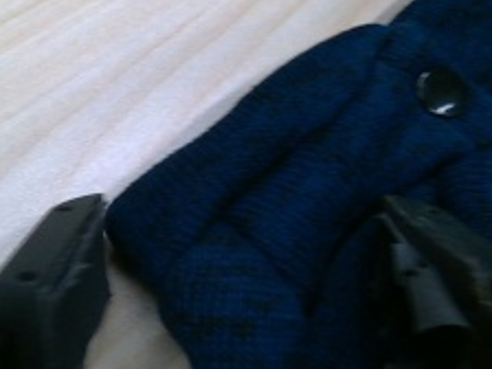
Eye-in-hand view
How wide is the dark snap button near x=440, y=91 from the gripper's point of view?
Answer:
1.1 cm.
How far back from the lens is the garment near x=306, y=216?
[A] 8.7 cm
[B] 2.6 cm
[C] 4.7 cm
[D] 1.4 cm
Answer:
[A]
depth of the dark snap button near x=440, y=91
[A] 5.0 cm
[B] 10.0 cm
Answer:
[B]
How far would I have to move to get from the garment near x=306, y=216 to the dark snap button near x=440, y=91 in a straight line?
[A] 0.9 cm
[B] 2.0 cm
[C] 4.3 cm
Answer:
[C]
